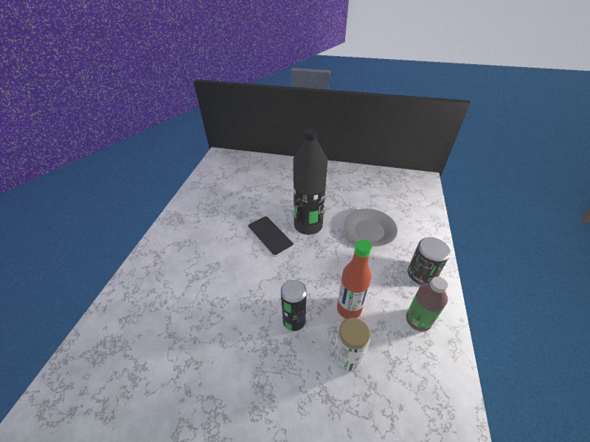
Input: The can at (293, 304) — depth?
A) 0.61 m B) 0.42 m
Output: A
Input: Compute the norm of the vector from the plate at (371, 227) to the can at (293, 304).
A) 0.42 m B) 0.26 m
Output: A
Input: Of the plate at (371, 227) and the spot at (494, 353), which is a longer way from the camera?
A) the plate at (371, 227) B) the spot at (494, 353)
Output: B
Input: Roughly how much farther back than the bottle at (309, 185) is the spot at (77, 215)?
A) 1.37 m B) 0.31 m C) 0.15 m D) 0.66 m
Output: A
Input: How far from the camera would you say the spot at (484, 359) is?
A) 0.55 m B) 0.34 m C) 1.43 m D) 0.89 m
Output: C
